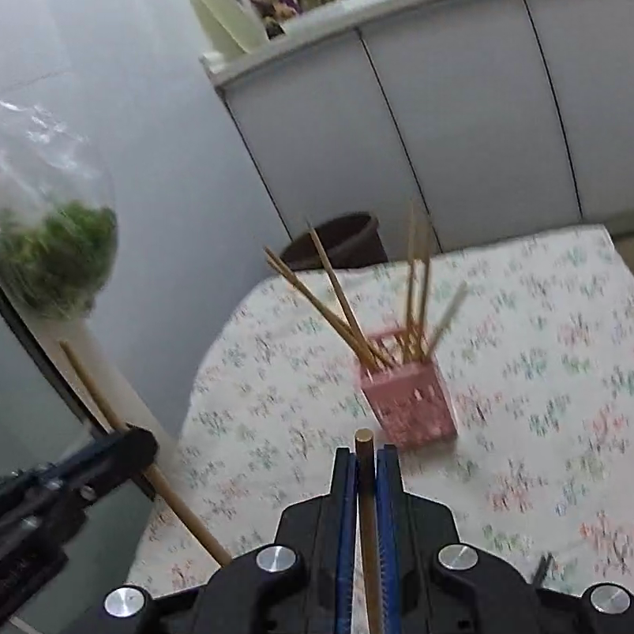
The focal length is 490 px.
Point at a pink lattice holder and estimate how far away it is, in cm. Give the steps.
Pixel: (407, 398)
Endpoints: (371, 409), (446, 393)
Size in pixels = sqrt((446 - 371)**2 + (409 - 393)**2) = 77 px
Actual size ~ 7.1 cm
Depth = focal length * actual size / size in pixels = 490 * 7.1 / 77 = 45.2 cm
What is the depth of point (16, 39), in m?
0.529
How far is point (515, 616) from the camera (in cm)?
6.5
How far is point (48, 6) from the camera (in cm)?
58.7
